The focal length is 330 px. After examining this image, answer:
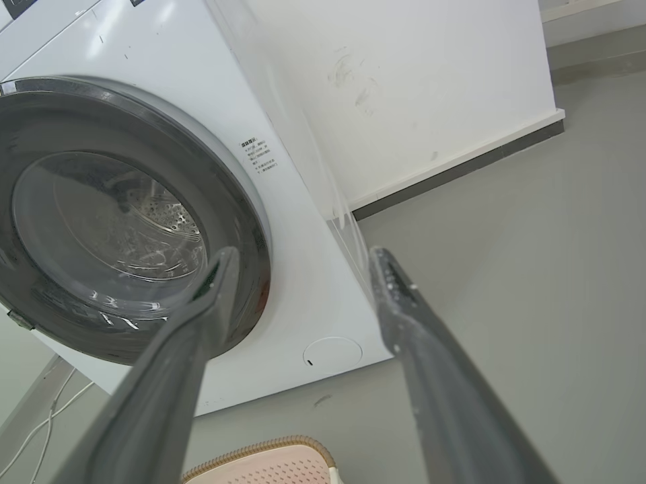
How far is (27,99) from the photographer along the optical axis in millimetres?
337

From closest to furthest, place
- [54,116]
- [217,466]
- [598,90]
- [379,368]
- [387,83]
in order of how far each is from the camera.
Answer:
[54,116], [217,466], [379,368], [387,83], [598,90]

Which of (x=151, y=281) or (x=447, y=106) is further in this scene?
(x=447, y=106)

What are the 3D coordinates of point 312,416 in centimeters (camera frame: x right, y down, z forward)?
(-2.2, 35.5, 68.0)

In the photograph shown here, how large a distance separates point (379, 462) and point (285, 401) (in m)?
0.25

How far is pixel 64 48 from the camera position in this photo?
35.0 centimetres

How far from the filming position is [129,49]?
355mm

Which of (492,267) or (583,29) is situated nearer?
(492,267)

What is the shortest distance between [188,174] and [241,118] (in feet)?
0.31

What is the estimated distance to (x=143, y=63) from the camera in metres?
0.36

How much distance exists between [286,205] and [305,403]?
1.518 feet

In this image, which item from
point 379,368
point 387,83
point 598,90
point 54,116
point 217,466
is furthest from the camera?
point 598,90

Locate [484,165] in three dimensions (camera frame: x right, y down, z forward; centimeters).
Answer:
(51.9, -24.8, 110.5)

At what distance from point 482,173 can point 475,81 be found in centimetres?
27.9

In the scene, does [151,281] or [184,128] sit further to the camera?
[151,281]

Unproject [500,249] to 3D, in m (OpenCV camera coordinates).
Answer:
(0.413, 0.017, 0.804)

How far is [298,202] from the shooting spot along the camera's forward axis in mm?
471

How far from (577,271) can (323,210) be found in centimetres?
53.0

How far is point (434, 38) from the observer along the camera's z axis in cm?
89.0

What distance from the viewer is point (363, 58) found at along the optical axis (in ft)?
3.00

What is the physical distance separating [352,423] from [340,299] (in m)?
0.25

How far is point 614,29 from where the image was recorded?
1.18 m

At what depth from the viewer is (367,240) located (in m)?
1.08
